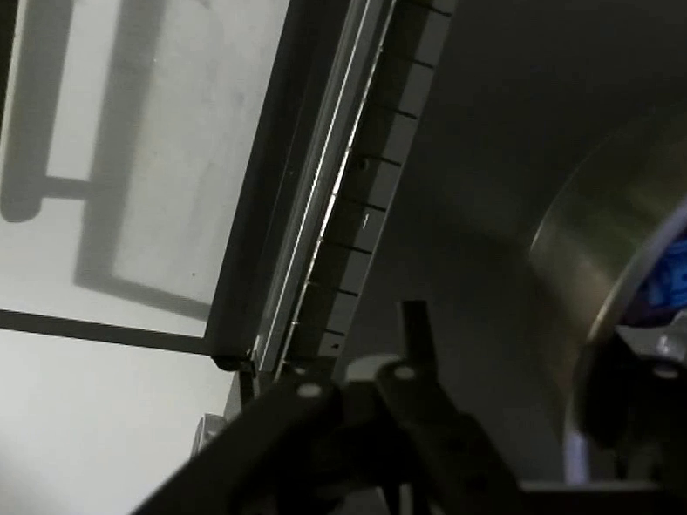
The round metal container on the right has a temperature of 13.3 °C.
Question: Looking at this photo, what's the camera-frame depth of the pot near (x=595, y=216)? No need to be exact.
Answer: 17 cm.

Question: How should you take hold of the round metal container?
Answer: Grip it gently by its rim and keep it upright so that its contents don't spill out.

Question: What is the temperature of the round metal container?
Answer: The round metal container is at 13.3 °C.

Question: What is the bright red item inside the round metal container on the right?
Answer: The item inside is blue, not red.

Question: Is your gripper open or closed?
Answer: It looks closed.

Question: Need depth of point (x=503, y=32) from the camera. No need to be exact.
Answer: 18 cm.

